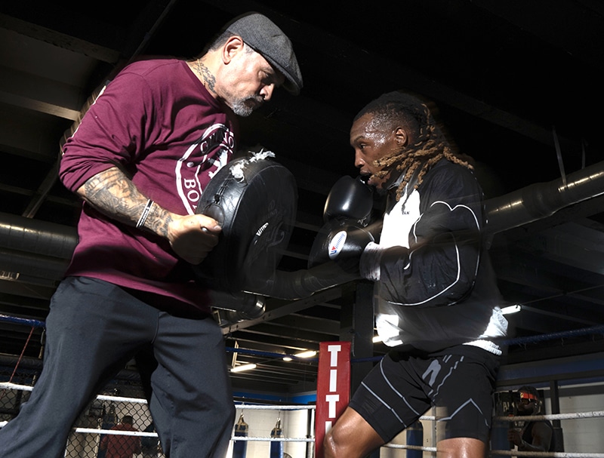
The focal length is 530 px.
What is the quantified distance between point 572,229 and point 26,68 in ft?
16.6

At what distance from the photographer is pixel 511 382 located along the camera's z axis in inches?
348

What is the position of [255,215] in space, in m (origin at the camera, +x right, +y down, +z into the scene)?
(-0.10, -0.03, 1.20)

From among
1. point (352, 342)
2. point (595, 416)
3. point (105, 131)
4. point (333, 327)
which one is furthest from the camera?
point (333, 327)

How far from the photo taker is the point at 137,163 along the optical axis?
48.0 inches

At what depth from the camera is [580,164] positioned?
159 inches

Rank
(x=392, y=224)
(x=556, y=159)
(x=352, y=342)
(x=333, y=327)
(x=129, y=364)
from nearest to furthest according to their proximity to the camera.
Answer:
(x=392, y=224)
(x=556, y=159)
(x=352, y=342)
(x=129, y=364)
(x=333, y=327)

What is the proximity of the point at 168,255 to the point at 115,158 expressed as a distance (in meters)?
0.23

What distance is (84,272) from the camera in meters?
1.10

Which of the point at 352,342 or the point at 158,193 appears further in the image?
the point at 352,342

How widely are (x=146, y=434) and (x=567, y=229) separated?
15.0 ft

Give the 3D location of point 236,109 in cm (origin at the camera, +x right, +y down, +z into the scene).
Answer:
(-17, -31, 137)

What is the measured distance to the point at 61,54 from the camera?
3.37m

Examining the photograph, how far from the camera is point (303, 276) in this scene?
18.8 ft

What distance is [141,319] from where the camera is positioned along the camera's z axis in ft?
3.70

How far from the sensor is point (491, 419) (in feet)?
4.61

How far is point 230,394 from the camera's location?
4.00 ft

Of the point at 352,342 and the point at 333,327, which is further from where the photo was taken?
the point at 333,327

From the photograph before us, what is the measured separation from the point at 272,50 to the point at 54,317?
812 millimetres

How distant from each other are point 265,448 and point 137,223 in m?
15.1

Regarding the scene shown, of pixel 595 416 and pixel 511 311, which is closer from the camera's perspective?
pixel 595 416

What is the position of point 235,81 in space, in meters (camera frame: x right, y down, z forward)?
(-0.17, -0.37, 1.34)

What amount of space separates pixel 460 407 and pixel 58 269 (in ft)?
18.7
